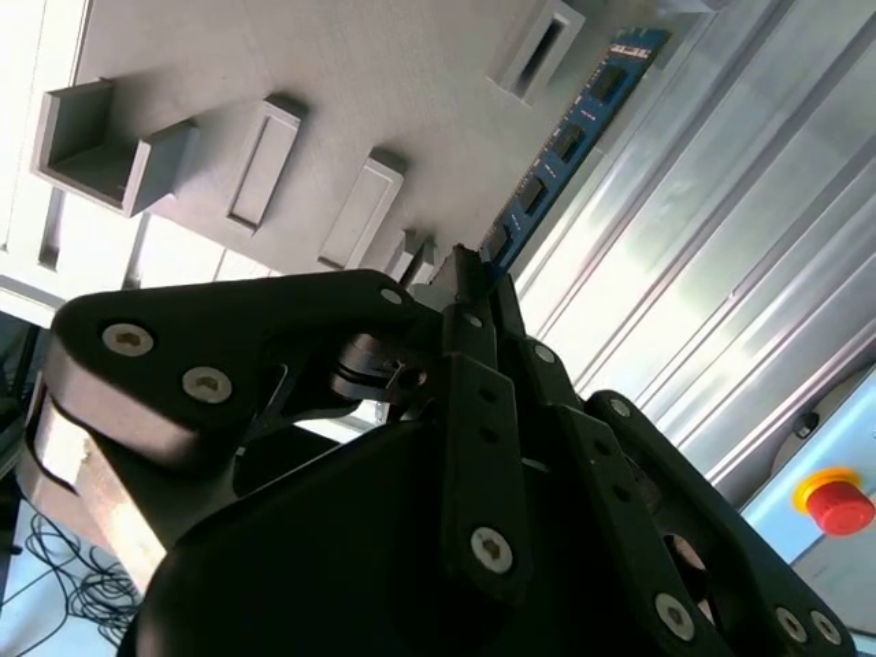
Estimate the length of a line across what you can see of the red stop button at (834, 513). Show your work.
Real span ≈ 2.7 cm
Edge pixels: (821, 527), (858, 490)
Span in pixels = √((858 - 821)² + (527 - 490)²) = 52 px
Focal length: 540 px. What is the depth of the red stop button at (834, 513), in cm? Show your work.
Distance = focal length · real span / span in pixels = 540 · 2.7 / 52 = 28.0 cm
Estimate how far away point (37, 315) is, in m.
0.282
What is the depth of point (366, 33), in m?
0.213
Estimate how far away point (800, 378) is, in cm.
30.5
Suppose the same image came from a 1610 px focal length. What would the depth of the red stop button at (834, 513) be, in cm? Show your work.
Distance = focal length · real span / span in pixels = 1610 · 2.7 / 52 = 83.6 cm
